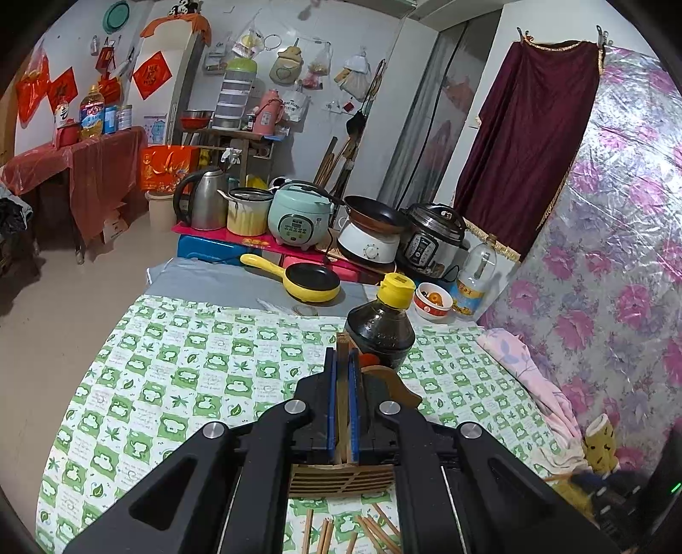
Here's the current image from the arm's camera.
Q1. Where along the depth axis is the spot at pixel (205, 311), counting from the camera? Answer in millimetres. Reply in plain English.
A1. Measured from the camera, the spot at pixel (205, 311) is 512mm away.

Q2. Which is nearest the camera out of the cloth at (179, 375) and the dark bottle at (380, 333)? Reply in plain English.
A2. In the comparison between the cloth at (179, 375) and the dark bottle at (380, 333), the closer to the camera is the dark bottle.

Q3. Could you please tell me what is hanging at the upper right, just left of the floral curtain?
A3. A dark maroon cloth with gold trim.

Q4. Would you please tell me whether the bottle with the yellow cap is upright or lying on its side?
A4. It is upright.

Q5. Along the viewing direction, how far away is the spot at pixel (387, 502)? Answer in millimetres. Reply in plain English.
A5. From the lens, the spot at pixel (387, 502) is about 273mm away.

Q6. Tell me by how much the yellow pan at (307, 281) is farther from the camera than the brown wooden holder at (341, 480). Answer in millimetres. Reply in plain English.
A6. Relative to the brown wooden holder at (341, 480), the yellow pan at (307, 281) is further back by 434mm.

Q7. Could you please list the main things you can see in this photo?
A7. There is a table with a patterned cloth, a dark bottle, a wooden holder, scattered sticks, pans, pots, a kettle, cookers, curtains and a black gripper.

